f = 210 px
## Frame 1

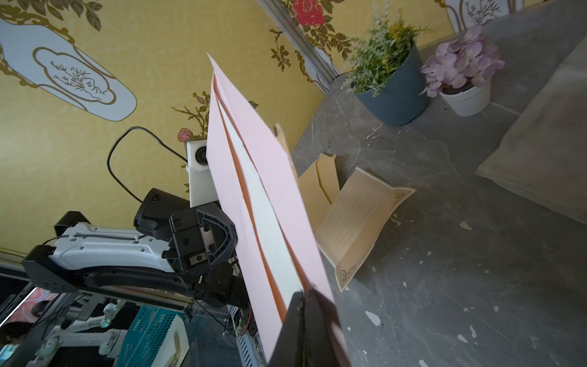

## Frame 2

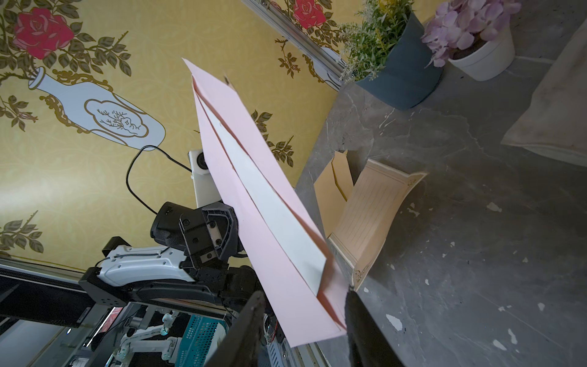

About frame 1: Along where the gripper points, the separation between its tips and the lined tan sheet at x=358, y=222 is 27.9 centimetres.
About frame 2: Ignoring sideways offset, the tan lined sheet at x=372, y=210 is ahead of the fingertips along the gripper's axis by 27.0 centimetres.
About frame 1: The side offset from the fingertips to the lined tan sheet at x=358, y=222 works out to 11.5 centimetres to the right.
